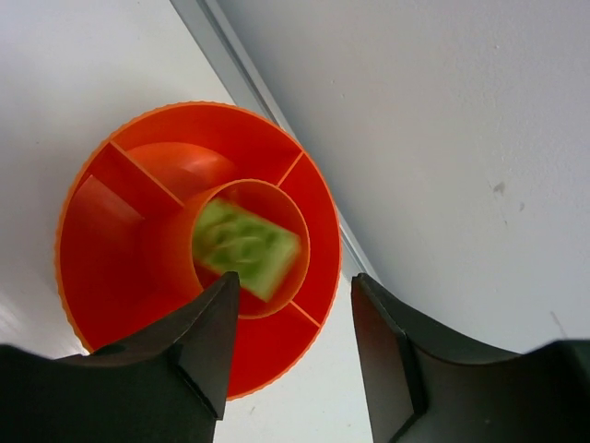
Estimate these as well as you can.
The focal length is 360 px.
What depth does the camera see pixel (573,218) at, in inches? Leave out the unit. 10.1
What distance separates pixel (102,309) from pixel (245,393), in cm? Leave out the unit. 8.9
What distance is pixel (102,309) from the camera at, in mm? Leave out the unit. 193
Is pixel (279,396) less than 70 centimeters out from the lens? Yep.
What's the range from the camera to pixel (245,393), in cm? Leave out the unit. 18.1
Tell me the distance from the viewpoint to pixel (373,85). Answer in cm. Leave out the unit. 28.6
